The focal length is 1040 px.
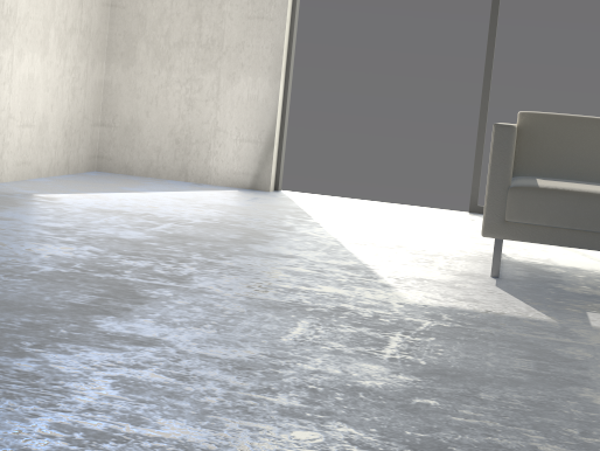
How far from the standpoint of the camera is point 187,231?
4.43 m

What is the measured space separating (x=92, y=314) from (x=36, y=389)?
68 centimetres

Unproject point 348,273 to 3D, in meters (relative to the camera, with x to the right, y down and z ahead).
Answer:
(0.17, 0.17, 3.77)

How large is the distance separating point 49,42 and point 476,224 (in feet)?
8.76

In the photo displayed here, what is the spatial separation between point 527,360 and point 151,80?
14.7 ft

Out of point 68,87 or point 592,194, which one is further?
point 68,87

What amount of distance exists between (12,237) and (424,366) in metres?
1.89

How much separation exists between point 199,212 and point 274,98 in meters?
1.60

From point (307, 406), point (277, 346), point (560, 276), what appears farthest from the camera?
point (560, 276)

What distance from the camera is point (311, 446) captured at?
1874 millimetres

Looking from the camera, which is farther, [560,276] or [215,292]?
[560,276]

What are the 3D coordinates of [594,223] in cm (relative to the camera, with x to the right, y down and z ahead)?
(110, -1, 391)

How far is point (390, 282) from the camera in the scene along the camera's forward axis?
3686mm

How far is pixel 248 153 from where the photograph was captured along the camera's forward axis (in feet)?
21.7

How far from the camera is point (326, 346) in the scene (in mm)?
2636

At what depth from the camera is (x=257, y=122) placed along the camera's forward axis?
659 centimetres

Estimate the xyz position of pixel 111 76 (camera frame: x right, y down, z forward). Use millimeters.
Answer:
(-1244, -981, 6758)

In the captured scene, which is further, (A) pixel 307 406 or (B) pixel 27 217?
(B) pixel 27 217

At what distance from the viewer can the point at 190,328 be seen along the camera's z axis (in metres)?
2.67

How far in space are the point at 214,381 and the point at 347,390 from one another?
287 millimetres

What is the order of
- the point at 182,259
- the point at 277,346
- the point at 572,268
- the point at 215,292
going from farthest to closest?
1. the point at 572,268
2. the point at 182,259
3. the point at 215,292
4. the point at 277,346

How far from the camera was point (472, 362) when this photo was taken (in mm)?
2623

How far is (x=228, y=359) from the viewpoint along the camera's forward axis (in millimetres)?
2413
